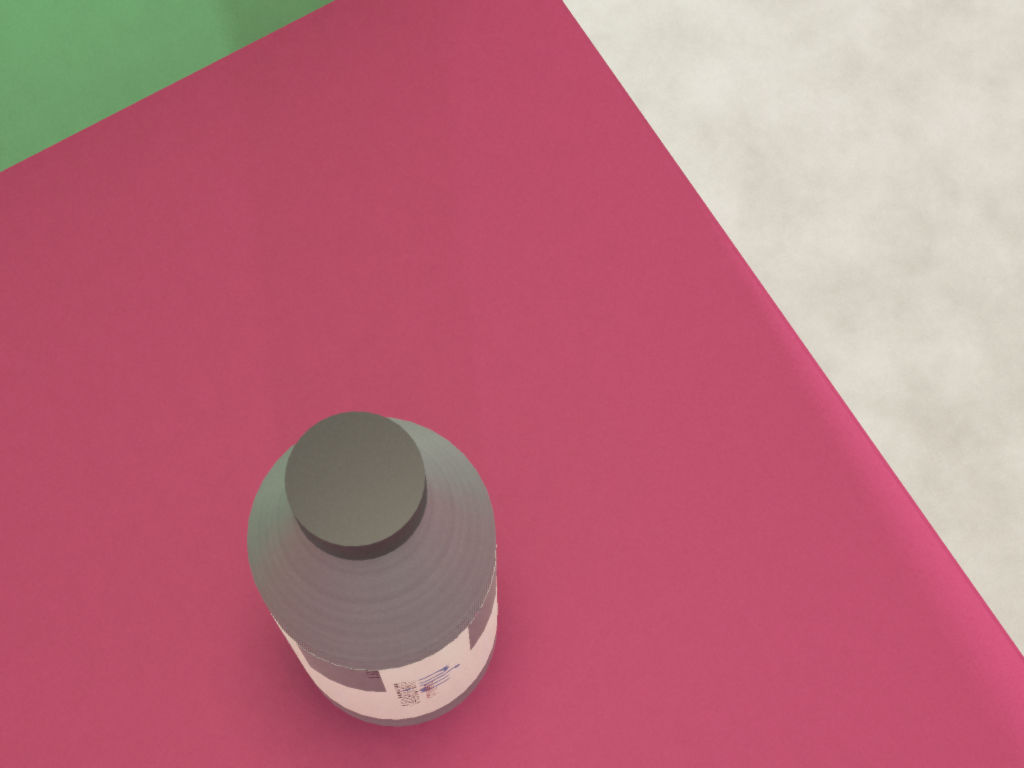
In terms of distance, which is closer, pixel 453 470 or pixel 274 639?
pixel 453 470

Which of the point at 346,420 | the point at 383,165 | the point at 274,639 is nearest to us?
the point at 346,420

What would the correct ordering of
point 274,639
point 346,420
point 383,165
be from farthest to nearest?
point 383,165, point 274,639, point 346,420

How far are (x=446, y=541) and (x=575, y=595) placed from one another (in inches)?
5.39

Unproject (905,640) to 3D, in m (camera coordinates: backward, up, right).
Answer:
(-0.522, -0.077, 0.118)

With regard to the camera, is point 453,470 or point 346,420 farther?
point 453,470

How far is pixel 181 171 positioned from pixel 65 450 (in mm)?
101

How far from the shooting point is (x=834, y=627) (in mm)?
523

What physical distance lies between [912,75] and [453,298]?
2.630 ft

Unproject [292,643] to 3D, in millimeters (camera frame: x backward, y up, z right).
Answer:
(-436, -65, -55)

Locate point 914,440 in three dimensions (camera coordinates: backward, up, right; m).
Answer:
(-1.176, -0.038, 0.273)

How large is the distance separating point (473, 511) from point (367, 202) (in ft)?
0.614

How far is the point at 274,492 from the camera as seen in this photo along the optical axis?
0.406m

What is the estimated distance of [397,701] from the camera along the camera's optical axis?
18.44 inches

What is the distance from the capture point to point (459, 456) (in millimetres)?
419

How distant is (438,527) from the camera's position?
1.289 feet

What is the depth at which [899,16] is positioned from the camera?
4.215 ft

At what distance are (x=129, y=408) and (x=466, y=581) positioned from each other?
181 mm

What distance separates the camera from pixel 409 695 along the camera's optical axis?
1.516 ft

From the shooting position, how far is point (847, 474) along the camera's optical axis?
539mm

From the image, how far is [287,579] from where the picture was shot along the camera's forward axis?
15.71 inches

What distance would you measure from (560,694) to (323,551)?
15.3 centimetres
